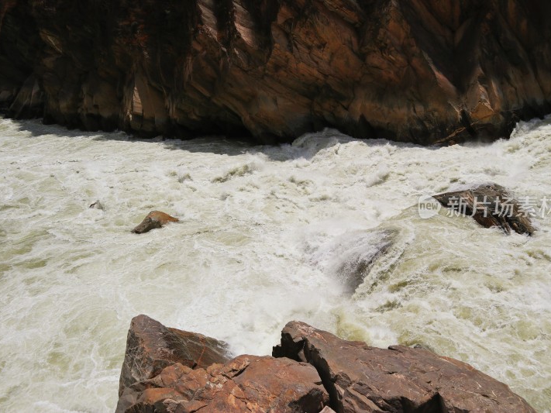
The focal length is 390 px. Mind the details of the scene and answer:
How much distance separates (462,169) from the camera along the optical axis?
1020 cm

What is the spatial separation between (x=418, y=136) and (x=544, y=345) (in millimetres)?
8684

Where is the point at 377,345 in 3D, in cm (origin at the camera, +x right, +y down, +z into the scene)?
(139, 190, 533)

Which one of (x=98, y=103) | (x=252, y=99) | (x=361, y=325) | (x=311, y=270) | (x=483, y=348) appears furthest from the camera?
(x=98, y=103)

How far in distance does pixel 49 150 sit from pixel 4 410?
50.4ft

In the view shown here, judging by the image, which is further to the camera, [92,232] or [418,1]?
[418,1]

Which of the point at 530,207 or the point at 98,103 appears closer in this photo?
the point at 530,207

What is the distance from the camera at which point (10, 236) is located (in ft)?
30.7

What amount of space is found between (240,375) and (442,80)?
11.2 meters

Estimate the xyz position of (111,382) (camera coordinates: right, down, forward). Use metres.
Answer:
(-2.17, 2.32, 5.20)

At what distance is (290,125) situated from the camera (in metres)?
15.0

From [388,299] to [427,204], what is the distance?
3001 mm

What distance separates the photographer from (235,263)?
779 cm

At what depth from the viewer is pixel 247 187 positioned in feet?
37.3

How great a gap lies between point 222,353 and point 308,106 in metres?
11.1

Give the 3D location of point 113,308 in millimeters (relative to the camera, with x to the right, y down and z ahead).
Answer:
(-2726, 1710, 6628)

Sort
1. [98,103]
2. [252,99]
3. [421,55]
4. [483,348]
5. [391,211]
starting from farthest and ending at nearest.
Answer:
[98,103]
[252,99]
[421,55]
[391,211]
[483,348]

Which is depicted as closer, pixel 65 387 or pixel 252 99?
pixel 65 387

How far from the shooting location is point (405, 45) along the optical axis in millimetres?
12362

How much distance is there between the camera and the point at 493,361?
15.4ft

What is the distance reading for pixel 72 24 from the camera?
819 inches

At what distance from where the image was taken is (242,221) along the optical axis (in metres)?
9.59

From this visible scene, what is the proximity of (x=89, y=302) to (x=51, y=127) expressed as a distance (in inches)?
792
